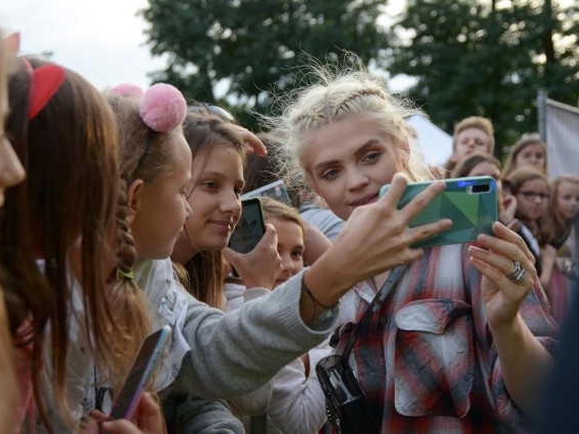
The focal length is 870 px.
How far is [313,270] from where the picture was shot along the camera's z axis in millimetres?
1951

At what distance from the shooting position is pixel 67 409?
6.02 ft

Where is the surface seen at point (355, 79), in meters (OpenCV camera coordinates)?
(0.23, -0.48, 3.03)

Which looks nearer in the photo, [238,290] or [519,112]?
[238,290]

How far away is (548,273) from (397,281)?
396cm

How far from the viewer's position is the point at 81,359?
6.57ft

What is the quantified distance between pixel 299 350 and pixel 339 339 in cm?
56

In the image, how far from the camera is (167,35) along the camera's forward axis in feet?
104

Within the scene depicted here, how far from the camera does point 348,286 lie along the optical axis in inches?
76.4

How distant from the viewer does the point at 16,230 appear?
170 centimetres

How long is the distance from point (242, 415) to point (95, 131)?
145 centimetres

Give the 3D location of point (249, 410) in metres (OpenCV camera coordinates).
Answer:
(-0.12, 0.60, 2.69)

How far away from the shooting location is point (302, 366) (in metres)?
3.20

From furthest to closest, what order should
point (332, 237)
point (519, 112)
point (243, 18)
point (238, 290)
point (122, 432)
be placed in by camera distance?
1. point (243, 18)
2. point (519, 112)
3. point (332, 237)
4. point (238, 290)
5. point (122, 432)

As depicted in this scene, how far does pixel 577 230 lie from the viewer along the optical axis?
6.34 m

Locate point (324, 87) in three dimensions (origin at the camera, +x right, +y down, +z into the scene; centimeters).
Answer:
(12, -44, 294)

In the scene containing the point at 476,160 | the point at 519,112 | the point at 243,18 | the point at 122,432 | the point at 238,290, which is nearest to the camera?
the point at 122,432

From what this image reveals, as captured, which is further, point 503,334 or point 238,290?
point 238,290

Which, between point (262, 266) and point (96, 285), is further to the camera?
point (262, 266)

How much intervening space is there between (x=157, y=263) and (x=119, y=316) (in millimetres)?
356

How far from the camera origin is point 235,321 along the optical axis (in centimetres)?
213

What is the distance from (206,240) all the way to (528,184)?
4136 millimetres

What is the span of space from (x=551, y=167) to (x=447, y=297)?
17.9 feet
